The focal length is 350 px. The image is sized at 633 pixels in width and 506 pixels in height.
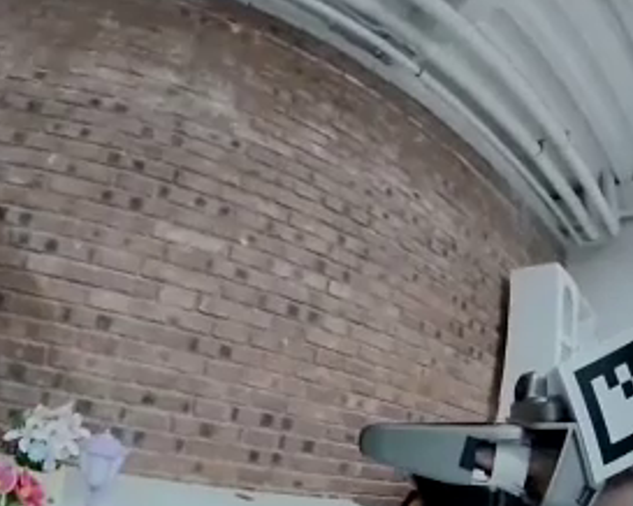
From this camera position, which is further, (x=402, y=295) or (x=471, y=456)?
(x=402, y=295)

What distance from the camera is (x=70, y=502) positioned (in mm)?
434

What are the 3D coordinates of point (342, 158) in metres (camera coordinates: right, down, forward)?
(0.104, -0.356, 1.481)

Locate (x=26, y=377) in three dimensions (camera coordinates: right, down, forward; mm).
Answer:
(-700, 271, 625)

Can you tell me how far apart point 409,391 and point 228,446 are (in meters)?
0.812

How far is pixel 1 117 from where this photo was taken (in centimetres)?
77.9

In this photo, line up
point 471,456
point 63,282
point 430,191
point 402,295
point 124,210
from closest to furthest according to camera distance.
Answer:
point 471,456 → point 63,282 → point 124,210 → point 402,295 → point 430,191

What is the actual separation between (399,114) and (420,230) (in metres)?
0.564

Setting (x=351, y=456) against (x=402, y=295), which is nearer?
(x=351, y=456)

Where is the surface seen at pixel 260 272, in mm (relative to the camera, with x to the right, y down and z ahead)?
(-168, 58, 1125)

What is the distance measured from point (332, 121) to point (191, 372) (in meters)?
1.118

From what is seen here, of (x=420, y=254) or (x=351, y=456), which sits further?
(x=420, y=254)

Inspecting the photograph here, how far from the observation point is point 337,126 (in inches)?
59.92

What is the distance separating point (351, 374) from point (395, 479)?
51.0 cm

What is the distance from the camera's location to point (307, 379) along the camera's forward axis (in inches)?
44.73

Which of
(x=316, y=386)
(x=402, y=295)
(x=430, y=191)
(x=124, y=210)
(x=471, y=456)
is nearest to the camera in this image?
(x=471, y=456)

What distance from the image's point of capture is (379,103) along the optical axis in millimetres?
1748

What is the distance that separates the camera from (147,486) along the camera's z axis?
0.673 metres

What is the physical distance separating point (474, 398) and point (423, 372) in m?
0.453

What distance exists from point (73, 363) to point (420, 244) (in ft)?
4.700

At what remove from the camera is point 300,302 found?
1188 millimetres

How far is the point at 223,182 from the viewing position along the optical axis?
1.135 meters

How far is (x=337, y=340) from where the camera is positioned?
1.247 metres
